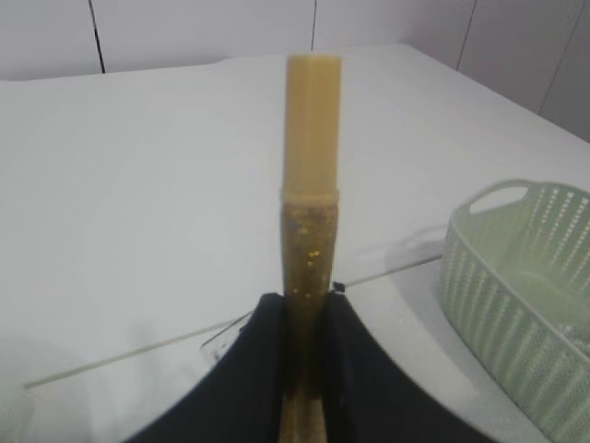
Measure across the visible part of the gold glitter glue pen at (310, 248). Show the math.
Real size ≈ 1.2 cm
Edge pixels: (282, 247), (333, 249)
Size in the image = √((333 − 282)² + (249 − 247)²) = 51 px
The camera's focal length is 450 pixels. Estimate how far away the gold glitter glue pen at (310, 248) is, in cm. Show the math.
Depth = focal length × real size / size in the image = 450 × 1.2 / 51 = 10.6 cm
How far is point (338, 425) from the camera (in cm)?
8.9
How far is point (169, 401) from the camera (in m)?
0.319
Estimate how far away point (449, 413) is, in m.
0.069
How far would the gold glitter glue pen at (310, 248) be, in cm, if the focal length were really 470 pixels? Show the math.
Depth = focal length × real size / size in the image = 470 × 1.2 / 51 = 11.1 cm
